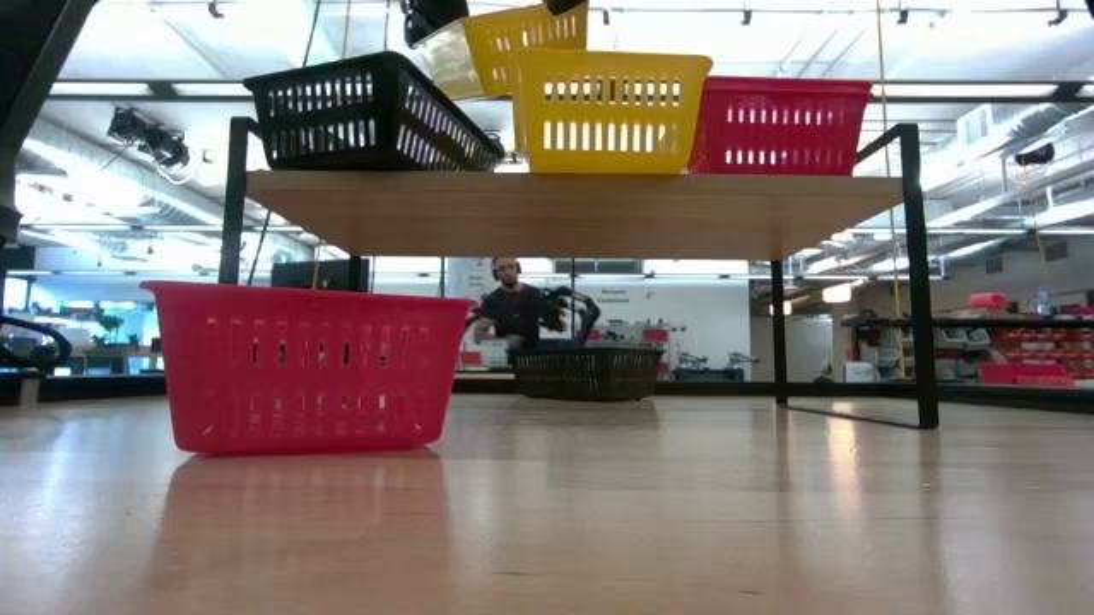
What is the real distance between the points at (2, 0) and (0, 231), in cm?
16.4
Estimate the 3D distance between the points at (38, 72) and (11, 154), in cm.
6.4
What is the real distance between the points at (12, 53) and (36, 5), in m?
0.041
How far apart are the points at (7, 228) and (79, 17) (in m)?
0.173
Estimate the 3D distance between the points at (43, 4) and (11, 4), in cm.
1.9
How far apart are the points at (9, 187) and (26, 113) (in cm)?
6.1
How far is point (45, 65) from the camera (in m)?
0.418
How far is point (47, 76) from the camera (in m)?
0.424
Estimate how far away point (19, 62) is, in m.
0.398
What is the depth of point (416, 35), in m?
0.612
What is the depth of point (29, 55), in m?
0.401
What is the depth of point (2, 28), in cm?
39.6
